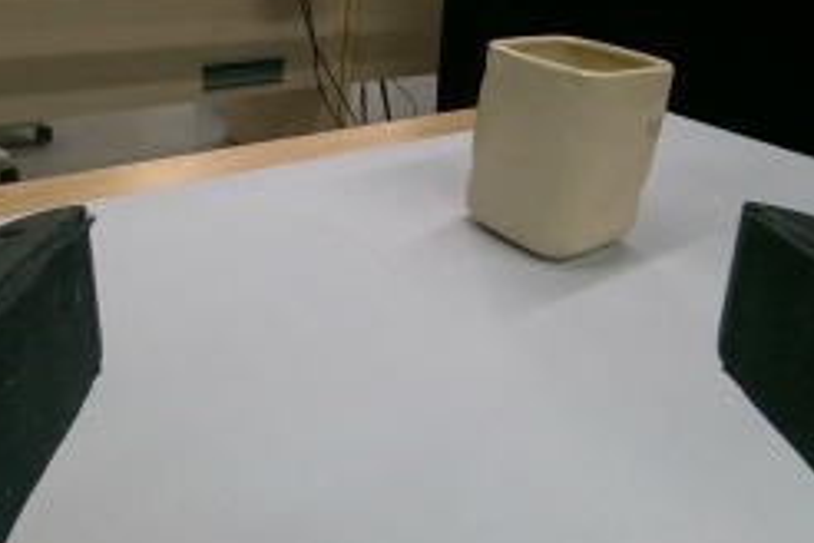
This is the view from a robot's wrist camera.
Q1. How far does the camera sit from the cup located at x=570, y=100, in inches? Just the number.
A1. 14.1

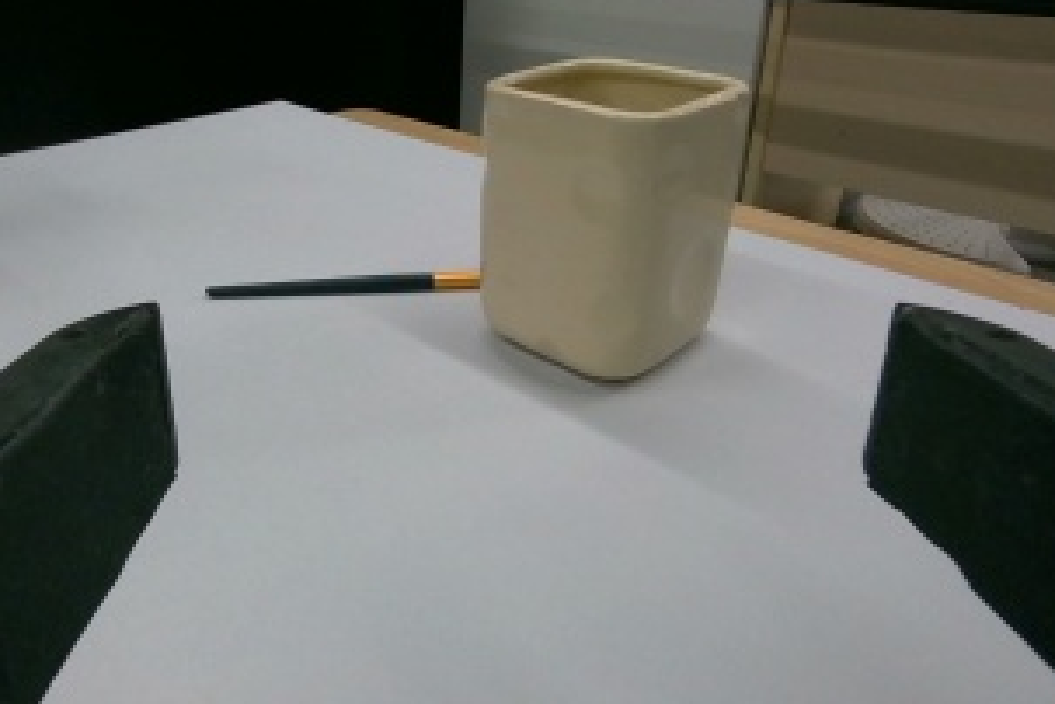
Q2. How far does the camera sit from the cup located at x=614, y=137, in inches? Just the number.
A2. 9.6

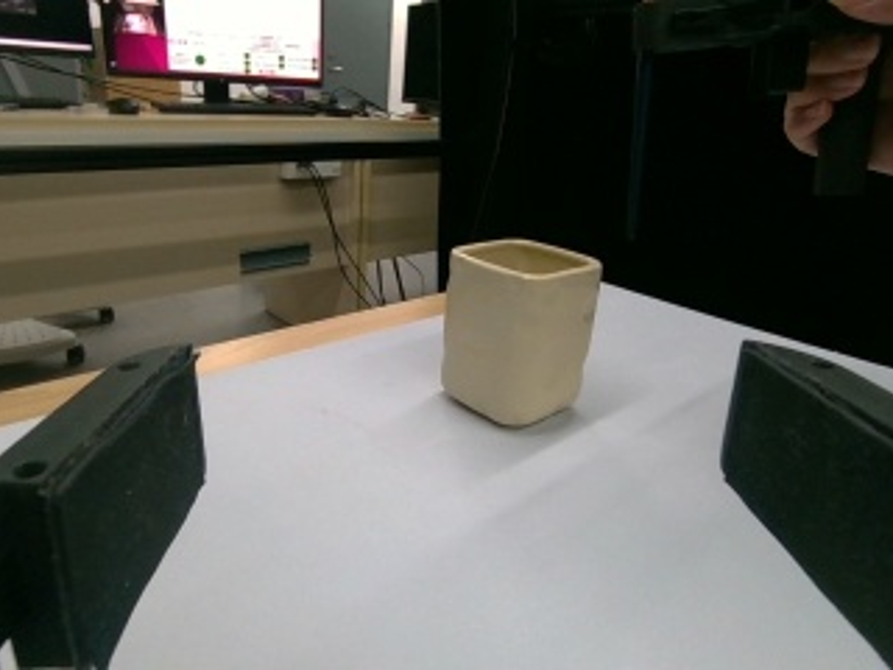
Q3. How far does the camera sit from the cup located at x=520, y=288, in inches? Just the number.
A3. 14.3

